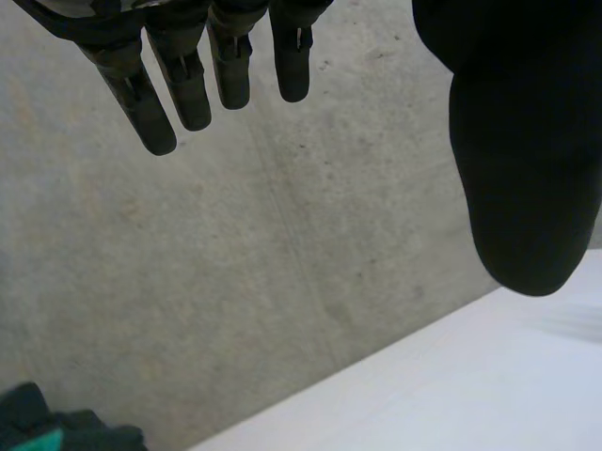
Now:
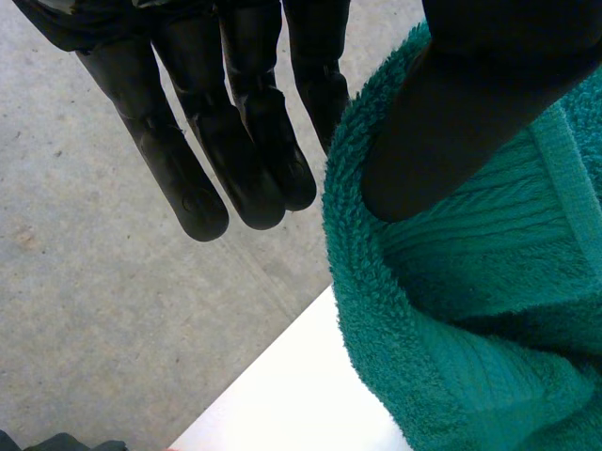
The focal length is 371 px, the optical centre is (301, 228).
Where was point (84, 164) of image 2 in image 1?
[199, 159]
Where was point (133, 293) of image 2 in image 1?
[200, 290]
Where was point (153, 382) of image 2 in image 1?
[189, 383]
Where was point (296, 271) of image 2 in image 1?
[357, 321]
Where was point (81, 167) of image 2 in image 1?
[196, 161]
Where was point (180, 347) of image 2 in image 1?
[224, 357]
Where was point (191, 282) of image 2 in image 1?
[255, 298]
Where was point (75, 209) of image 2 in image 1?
[178, 197]
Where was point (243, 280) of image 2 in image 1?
[303, 313]
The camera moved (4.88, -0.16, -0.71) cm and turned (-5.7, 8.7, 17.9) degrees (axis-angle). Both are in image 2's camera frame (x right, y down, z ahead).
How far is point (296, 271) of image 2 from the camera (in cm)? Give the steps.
Same point in image 1: (357, 321)
Lens distortion: small
Corrected for the turn = (357, 321) rotated by (5.7, -8.7, -17.9) degrees = (320, 270)
Disparity in x = 320 - 296 = 24 px
Pixels from centre = 320 - 301 = 19 px
Depth = (focal length * move right - pixels from centre * move ahead) / disparity = (371 * 4.88 - 19 * (-0.71)) / 24 = (1810.48 - (-13.49)) / 24 = 1823.97 / 24 = 76.0 cm
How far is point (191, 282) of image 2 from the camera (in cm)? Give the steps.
Same point in image 1: (255, 298)
Lens distortion: small
Corrected for the turn = (255, 298) rotated by (5.7, -8.7, -17.9) degrees = (217, 282)
Disparity in x = 217 - 191 = 26 px
Pixels from centre = 217 - 301 = -84 px
Depth = (focal length * move right - pixels from centre * move ahead) / disparity = (371 * 4.88 - (-84) * (-0.71)) / 26 = (1810.48 - 59.64) / 26 = 1750.84 / 26 = 67.3 cm
